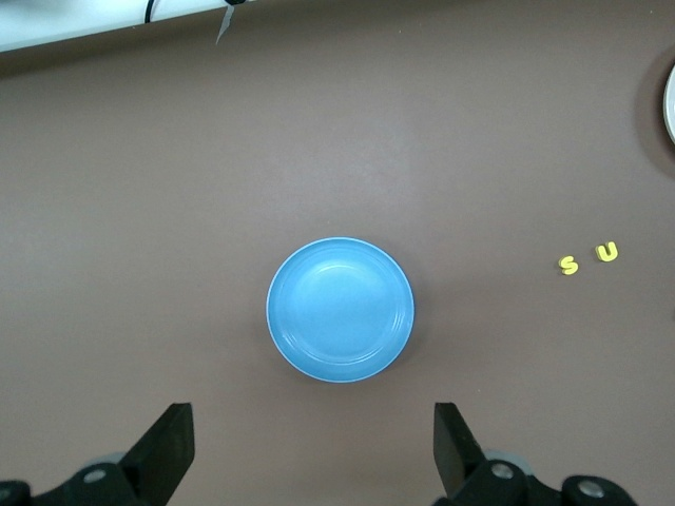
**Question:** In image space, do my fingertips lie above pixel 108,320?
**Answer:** nope

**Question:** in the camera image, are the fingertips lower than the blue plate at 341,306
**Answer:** yep

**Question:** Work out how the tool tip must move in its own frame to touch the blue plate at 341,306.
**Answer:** right: 0.010m, down: 0.040m, forward: 0.400m

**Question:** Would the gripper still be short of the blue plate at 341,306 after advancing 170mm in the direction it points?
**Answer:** yep

